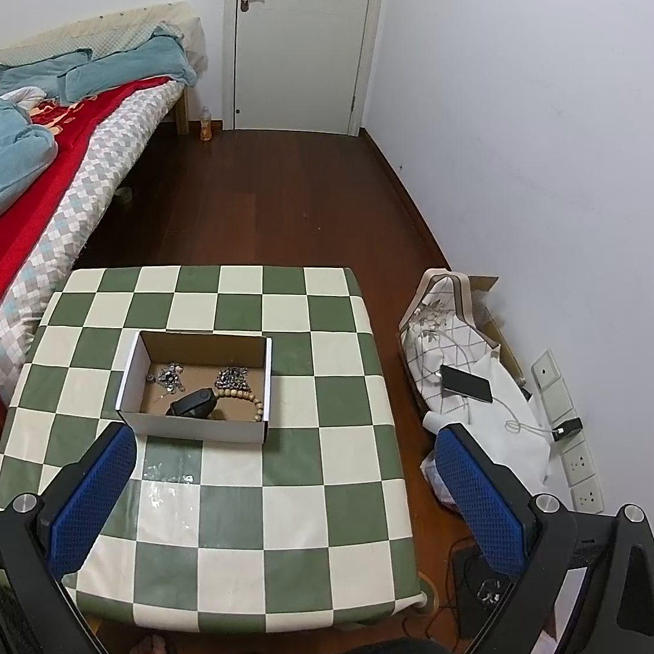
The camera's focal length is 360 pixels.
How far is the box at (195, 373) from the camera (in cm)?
45.8
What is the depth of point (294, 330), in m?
0.553
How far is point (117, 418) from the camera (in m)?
0.435
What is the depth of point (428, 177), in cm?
137.3
